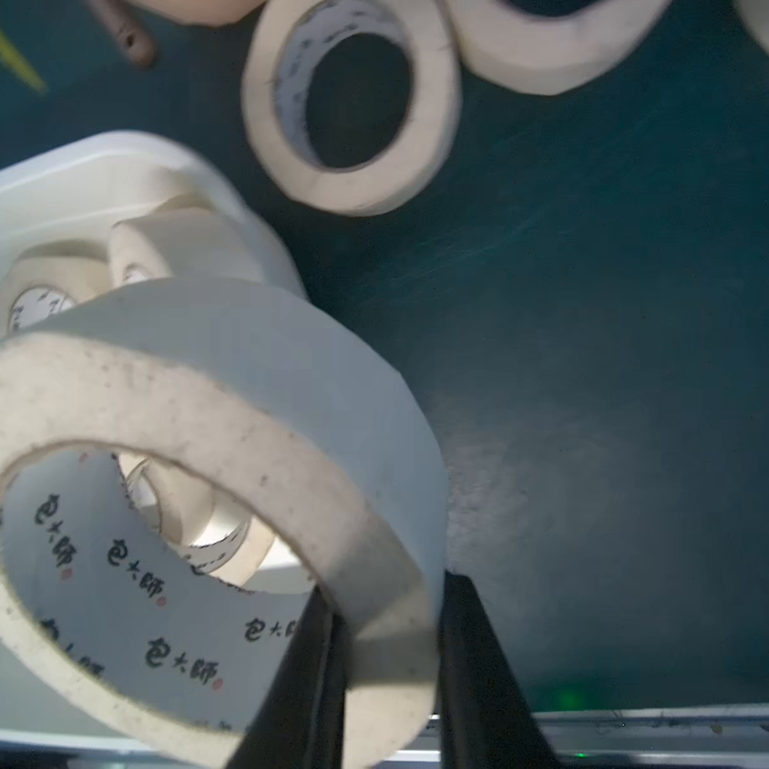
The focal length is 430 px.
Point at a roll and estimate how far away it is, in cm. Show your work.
Location: (303, 27)
Edges: (243, 107), (459, 107)
Size in pixels = 459 - 243 = 216 px
Real size ~ 12.1 cm
Depth = focal length * real size / size in pixels = 430 * 12.1 / 216 = 24.1 cm
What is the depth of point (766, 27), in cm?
19.7
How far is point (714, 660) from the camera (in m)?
0.265
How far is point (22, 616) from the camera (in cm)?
10.1
